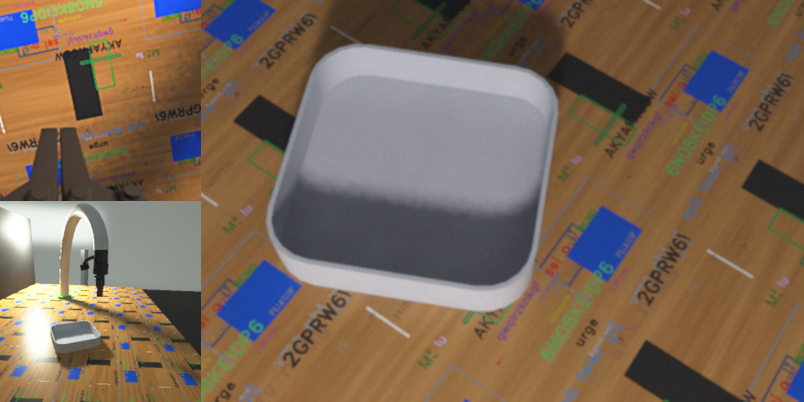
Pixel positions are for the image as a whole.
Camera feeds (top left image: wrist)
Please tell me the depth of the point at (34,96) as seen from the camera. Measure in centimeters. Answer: Close to 24.5 centimeters.
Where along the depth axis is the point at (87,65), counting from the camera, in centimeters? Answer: About 24.3 centimeters.
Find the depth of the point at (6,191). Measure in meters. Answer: It's 0.277 meters away.
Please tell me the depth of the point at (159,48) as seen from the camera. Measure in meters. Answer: About 0.249 meters.
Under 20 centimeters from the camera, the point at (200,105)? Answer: no
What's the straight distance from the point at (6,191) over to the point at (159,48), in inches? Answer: Somewhere around 8.5 inches.
